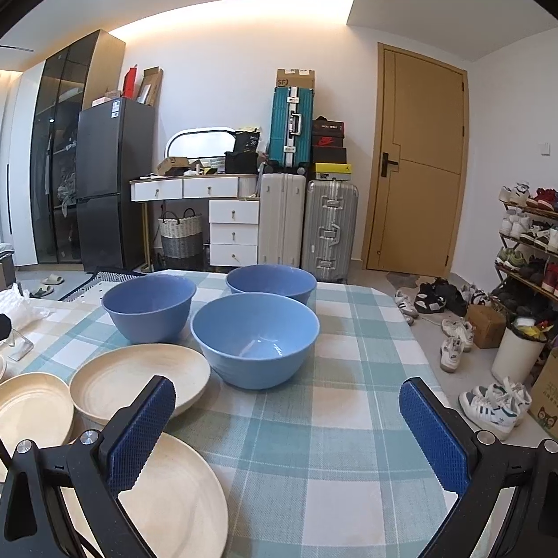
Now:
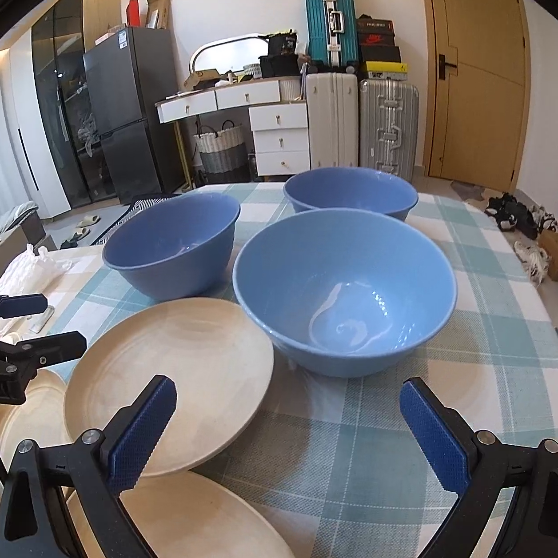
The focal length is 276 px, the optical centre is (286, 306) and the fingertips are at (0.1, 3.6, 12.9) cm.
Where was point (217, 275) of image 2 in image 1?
[176, 333]
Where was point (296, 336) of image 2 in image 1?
[234, 356]
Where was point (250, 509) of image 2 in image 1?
[194, 453]
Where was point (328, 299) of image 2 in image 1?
[247, 346]
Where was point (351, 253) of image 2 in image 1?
[263, 320]
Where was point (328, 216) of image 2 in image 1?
[250, 296]
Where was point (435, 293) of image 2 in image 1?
[308, 344]
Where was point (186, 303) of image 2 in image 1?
[155, 346]
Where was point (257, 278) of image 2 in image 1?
[207, 329]
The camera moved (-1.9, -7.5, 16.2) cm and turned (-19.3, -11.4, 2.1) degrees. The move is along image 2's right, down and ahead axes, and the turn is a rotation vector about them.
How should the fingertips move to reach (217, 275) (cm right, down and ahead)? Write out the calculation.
Same point in image 1: (176, 333)
Lens distortion: too large to triangulate
Depth by eye ≈ 31.6 cm
Right of the camera ≈ -8.2 cm
Down from the camera ≈ -3.6 cm
From the fingertips = (right, down, depth) − fingertips = (-8.2, -3.6, 31.6) − (0.1, 3.6, 12.9) = (-8.3, -7.2, 18.7) cm
If I closed now, would that point be between the fingertips? no
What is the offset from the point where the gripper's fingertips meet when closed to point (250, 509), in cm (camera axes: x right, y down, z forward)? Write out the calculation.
Same point in image 1: (194, 453)
Lens distortion: too large to triangulate
Depth by eye ≈ 14.6 cm
Right of the camera ≈ -2.4 cm
Down from the camera ≈ 13.6 cm
From the fingertips = (right, down, depth) − fingertips = (-2.4, 13.6, 14.6) − (0.1, 3.6, 12.9) = (-2.5, 10.0, 1.7) cm
If I closed now, would that point be between the fingertips? no
